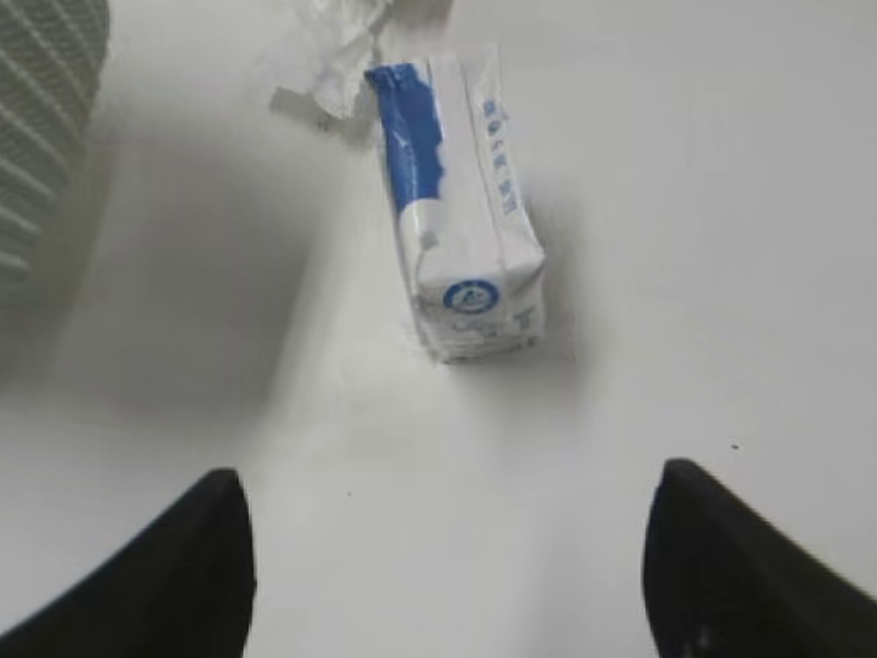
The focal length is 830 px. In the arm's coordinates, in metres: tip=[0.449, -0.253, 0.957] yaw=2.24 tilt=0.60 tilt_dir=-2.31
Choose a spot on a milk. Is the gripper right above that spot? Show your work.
Milk: pixel (460, 205)
Spot straight below the gripper: (499, 510)
Error right in the image ≈ -0.003 m
Error up in the image ≈ 0.077 m
Image right, in the arm's axes = (cos(yaw), sin(yaw)) = (cos(2.24), sin(2.24)) = (-0.620, 0.784)
Image up, in the arm's axes = (-sin(yaw), cos(yaw)) = (-0.784, -0.620)
Move = error right * image right + error up * image up = -0.003 * (-0.620, 0.784) + 0.077 * (-0.784, -0.620) = (-0.059, -0.050) m
Target = tip + move = (0.449, -0.253) + (-0.059, -0.050) = (0.390, -0.303) m
Length of the move = sqrt((-0.059)^2 + (-0.050)^2) = 0.077 m
Lined up (within 0.02 m)? 0.077 >= 0.02, so no
